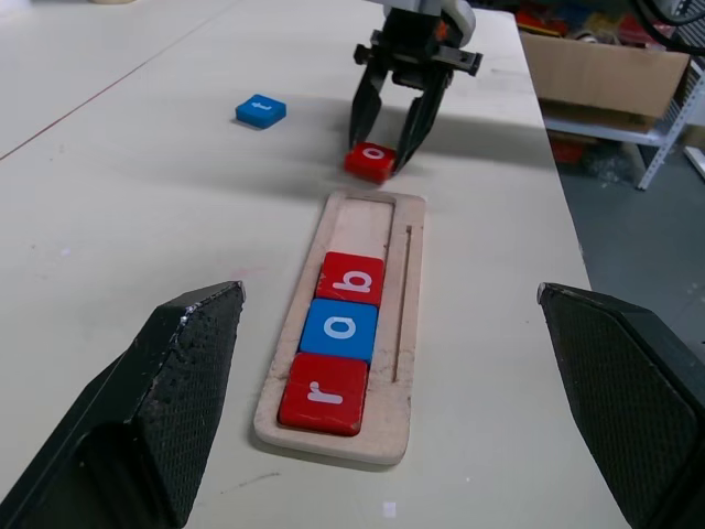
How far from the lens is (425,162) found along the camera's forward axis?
321 millimetres

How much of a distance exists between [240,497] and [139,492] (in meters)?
0.10

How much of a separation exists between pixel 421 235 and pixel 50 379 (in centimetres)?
19.4

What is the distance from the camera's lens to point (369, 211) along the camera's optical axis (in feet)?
0.88

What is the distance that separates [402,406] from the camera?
176mm

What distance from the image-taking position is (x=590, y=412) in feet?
0.27

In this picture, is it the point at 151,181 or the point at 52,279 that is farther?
the point at 151,181

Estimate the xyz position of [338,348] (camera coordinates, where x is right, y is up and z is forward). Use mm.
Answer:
(-6, -35, 187)

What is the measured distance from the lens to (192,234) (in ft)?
0.82

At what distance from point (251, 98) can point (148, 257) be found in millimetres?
189

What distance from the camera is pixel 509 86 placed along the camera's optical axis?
1.491 feet

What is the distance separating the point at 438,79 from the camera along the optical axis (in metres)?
0.30

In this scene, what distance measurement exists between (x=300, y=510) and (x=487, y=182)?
0.24 m

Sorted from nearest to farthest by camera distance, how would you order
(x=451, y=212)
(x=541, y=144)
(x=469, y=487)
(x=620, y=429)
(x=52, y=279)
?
1. (x=620, y=429)
2. (x=469, y=487)
3. (x=52, y=279)
4. (x=451, y=212)
5. (x=541, y=144)

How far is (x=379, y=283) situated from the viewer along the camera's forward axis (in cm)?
21.7

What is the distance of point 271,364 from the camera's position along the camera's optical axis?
0.19 meters

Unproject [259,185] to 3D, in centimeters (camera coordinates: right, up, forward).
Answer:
(-6.1, 5.3, 28.8)

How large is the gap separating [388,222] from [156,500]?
215 mm

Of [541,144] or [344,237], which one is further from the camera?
[541,144]

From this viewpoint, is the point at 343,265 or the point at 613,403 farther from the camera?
the point at 343,265

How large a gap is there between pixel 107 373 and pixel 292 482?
11.0 centimetres

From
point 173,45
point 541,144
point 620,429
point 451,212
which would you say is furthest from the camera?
point 173,45

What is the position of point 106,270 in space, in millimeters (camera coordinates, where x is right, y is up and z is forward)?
(-128, -2, 226)
